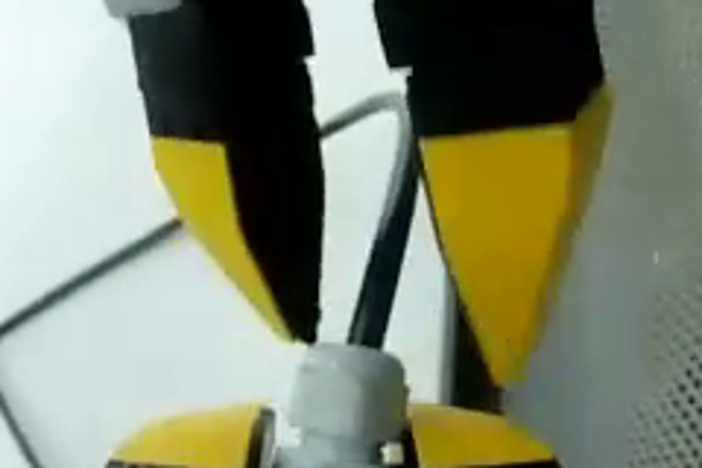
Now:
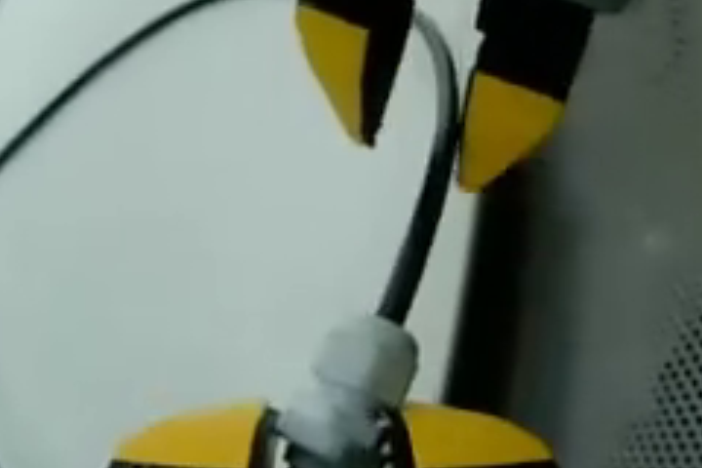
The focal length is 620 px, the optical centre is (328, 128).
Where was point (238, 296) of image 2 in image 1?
[241, 372]
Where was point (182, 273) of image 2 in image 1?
[186, 356]
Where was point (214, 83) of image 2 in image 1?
hidden
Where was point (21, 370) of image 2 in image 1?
[46, 464]
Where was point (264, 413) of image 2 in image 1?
on the gripper
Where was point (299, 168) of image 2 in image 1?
hidden
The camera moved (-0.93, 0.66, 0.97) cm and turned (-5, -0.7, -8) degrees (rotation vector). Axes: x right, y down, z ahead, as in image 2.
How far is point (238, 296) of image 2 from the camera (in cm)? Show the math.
Same point in image 1: (241, 372)
Lens distortion: too large to triangulate
Depth by eye ≈ 23.7 cm
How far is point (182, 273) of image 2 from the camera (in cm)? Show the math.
Same point in image 1: (186, 356)
Lens distortion: too large to triangulate
Depth by eye ≈ 25.0 cm
